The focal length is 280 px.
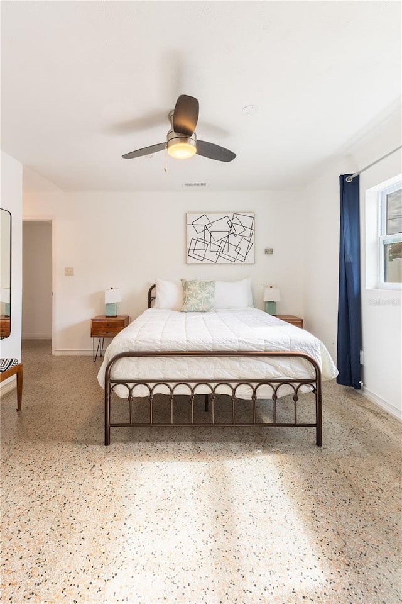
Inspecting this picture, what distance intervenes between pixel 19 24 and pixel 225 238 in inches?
124

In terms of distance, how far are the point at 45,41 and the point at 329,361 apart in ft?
8.65

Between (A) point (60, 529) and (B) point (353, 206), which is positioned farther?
(B) point (353, 206)

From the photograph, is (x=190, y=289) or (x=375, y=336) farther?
(x=190, y=289)

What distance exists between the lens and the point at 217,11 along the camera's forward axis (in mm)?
1354

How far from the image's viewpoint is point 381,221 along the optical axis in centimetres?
271

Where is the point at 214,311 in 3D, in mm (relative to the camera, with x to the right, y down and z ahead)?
(173, 125, 3598)

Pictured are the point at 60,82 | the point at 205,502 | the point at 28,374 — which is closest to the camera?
the point at 205,502

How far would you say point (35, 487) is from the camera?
154cm

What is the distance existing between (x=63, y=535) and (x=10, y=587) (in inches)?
9.0

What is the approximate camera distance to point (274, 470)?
1.68 meters

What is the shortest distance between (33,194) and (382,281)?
4773 millimetres

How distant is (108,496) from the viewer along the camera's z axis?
4.82 ft

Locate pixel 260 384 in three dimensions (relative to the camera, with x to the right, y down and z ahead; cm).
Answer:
(41, 56, 192)

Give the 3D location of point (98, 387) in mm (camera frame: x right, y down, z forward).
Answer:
(-1111, 928, 3037)

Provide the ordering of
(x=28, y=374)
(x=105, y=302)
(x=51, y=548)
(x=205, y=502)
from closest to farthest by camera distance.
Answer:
(x=51, y=548) → (x=205, y=502) → (x=28, y=374) → (x=105, y=302)

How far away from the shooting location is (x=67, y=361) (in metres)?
4.02

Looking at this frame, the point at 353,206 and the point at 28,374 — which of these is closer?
the point at 353,206

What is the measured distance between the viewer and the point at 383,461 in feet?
5.76

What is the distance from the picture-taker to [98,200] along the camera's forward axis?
168 inches

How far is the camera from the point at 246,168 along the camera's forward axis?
3.37 m

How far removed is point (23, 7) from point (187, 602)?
260cm

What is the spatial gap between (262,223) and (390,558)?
153 inches
